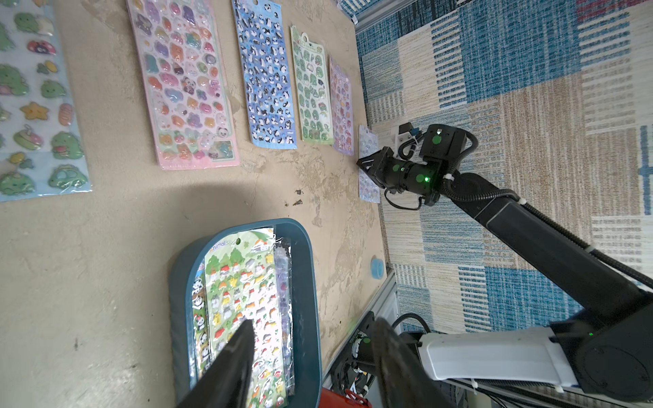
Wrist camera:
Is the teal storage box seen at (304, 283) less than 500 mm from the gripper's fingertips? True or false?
true
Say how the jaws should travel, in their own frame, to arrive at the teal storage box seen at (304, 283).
16 mm left; 145 mm down; 163 mm forward
